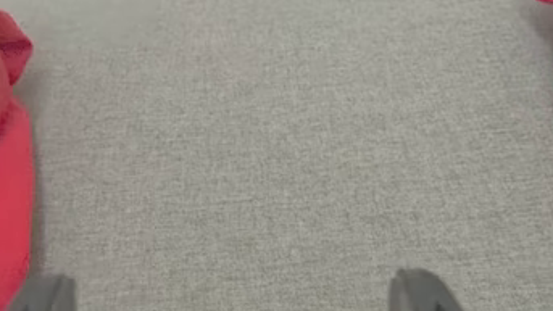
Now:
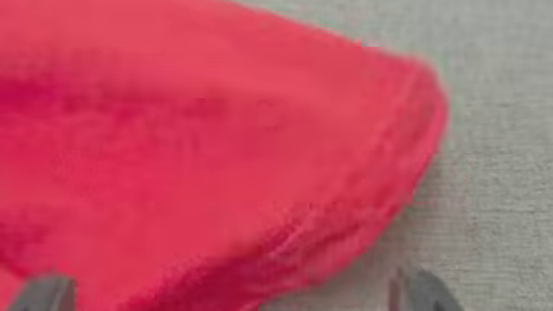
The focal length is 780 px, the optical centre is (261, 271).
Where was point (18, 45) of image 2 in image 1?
out of view
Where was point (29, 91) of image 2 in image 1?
out of view
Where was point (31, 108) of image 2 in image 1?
out of view
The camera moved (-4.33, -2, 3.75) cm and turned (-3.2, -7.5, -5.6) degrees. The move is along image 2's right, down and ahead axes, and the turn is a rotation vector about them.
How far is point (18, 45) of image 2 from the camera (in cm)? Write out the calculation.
Match in image 1: out of view, so can't triangulate
Estimated depth ≈ 22.3 cm
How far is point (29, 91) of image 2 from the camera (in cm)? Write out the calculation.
Match in image 1: out of view, so can't triangulate
Estimated depth ≈ 22.5 cm
